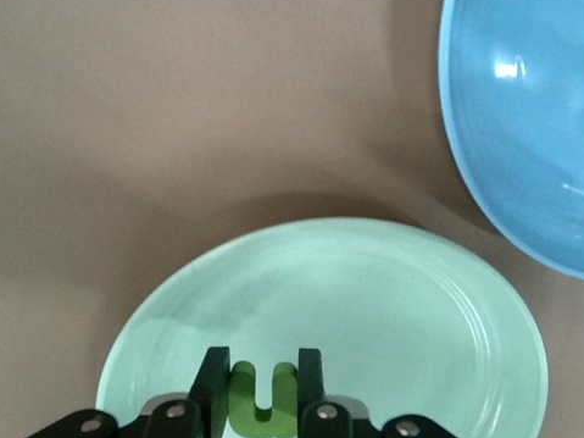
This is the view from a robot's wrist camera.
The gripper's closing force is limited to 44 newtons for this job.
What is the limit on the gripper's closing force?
The closing force is limited to 44 newtons.
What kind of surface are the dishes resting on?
They are resting on a plain brownish-beige surface.
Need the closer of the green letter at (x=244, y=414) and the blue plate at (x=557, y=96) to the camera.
green letter
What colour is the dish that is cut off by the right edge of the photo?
The dish at the right edge is blue.
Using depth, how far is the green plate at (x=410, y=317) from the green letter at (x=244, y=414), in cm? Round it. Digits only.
10
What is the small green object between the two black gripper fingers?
A U-shaped letter
